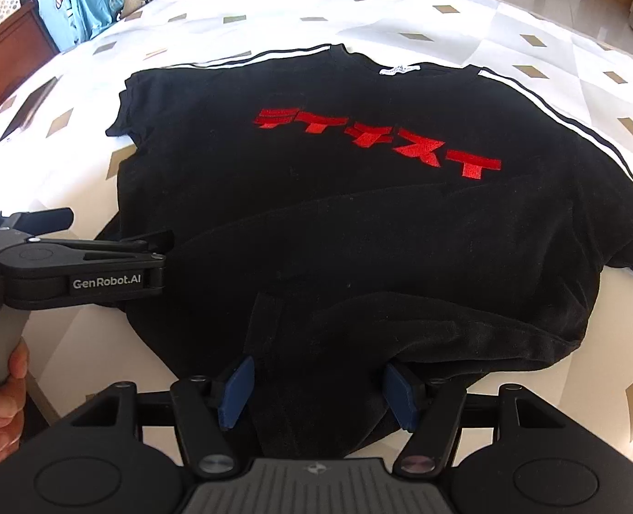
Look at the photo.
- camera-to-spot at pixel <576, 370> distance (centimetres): 16
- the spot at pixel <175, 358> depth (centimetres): 19
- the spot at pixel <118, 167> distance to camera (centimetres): 28
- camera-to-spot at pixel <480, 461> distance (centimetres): 5
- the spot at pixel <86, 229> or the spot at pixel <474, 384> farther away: spot at pixel <86, 229>
